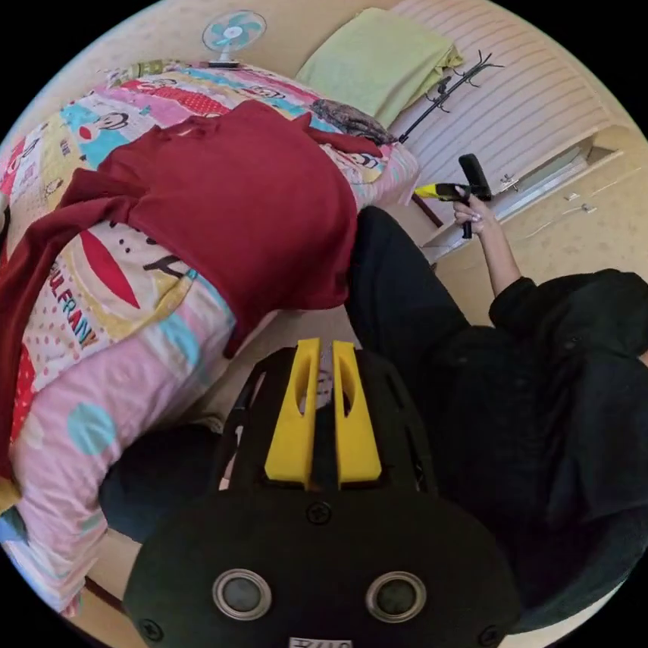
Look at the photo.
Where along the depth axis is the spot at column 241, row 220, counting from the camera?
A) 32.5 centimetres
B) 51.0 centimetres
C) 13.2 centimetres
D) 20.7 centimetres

A)

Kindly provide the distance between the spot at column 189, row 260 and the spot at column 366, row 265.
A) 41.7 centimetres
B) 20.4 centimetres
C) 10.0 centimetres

A)

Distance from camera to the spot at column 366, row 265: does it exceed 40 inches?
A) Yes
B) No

B)

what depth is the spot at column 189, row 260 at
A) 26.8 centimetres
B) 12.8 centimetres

A)

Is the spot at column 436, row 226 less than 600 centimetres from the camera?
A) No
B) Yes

B)

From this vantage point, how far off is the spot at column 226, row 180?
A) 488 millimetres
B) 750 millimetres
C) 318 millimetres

C)

